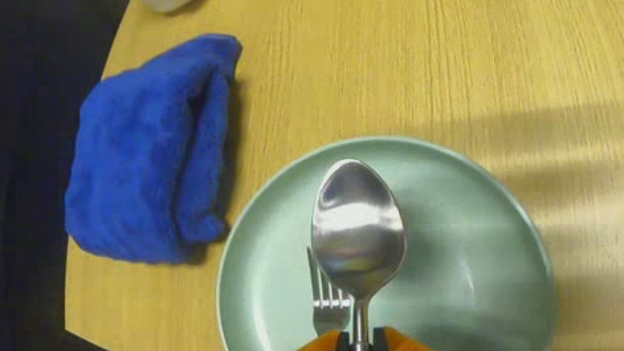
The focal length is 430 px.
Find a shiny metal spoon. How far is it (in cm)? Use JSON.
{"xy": [358, 217], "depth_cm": 15.2}
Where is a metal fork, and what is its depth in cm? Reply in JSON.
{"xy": [329, 319], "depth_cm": 24.4}
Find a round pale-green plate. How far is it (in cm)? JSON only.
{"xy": [464, 300], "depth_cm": 22.1}
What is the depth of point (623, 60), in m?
0.234
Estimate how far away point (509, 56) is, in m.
0.265
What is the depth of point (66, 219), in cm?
29.2
